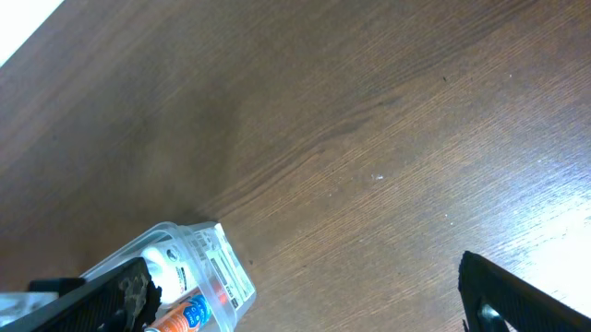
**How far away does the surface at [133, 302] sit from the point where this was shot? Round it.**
From where the picture was taken, the surface at [133, 302] is about 0.08 meters away.

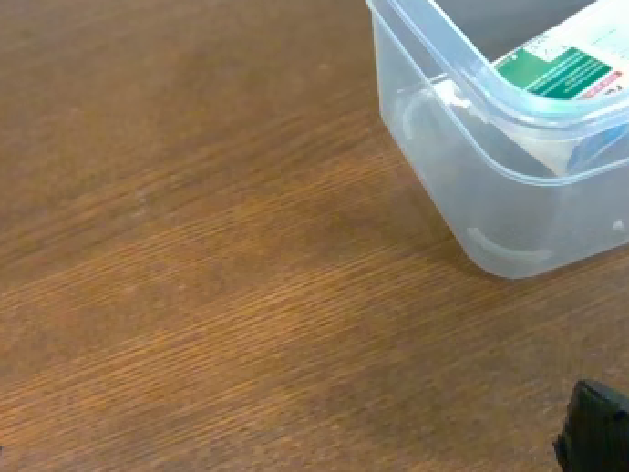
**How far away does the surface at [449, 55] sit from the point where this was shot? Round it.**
From where the picture was taken, the surface at [449, 55] is about 0.16 meters away.

